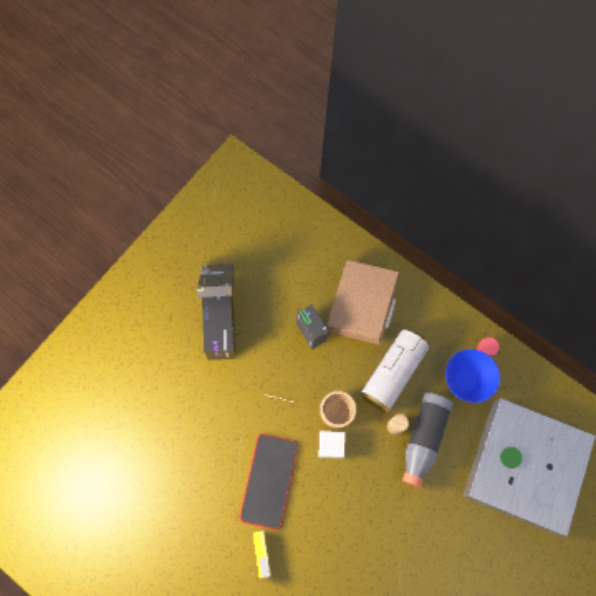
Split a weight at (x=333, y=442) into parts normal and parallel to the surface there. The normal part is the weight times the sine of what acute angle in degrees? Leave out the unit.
90

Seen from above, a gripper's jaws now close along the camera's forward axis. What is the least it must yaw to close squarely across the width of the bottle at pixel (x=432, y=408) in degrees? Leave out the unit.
69

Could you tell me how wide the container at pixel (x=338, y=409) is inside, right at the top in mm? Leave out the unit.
49

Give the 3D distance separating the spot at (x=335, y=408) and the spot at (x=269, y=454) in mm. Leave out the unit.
132

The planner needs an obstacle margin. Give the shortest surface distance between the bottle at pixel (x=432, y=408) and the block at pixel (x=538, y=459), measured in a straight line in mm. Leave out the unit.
62

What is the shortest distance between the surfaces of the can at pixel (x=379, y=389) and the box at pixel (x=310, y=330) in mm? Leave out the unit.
95

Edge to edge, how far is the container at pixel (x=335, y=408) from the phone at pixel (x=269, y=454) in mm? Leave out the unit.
55

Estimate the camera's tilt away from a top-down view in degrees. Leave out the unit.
16

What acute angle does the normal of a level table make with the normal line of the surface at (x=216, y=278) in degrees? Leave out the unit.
53

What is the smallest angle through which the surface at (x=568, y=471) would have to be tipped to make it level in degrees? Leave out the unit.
0

